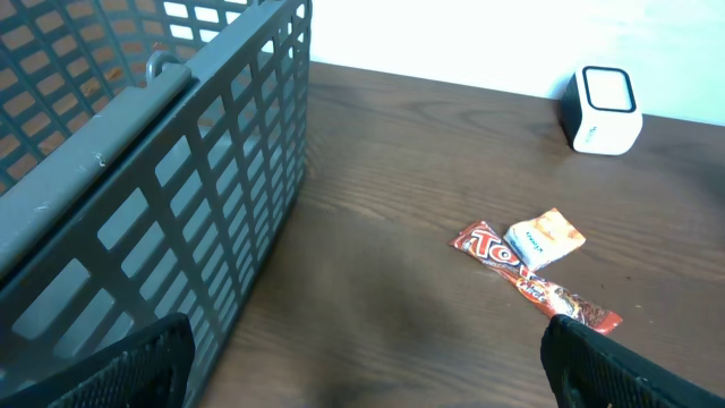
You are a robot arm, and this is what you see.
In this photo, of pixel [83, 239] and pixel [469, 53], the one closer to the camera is pixel [83, 239].
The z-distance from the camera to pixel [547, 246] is 40.1 centimetres.
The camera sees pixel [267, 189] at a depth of 32.0 centimetres.
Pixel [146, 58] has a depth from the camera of 42.4 centimetres.
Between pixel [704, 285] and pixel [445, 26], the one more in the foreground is pixel [704, 285].
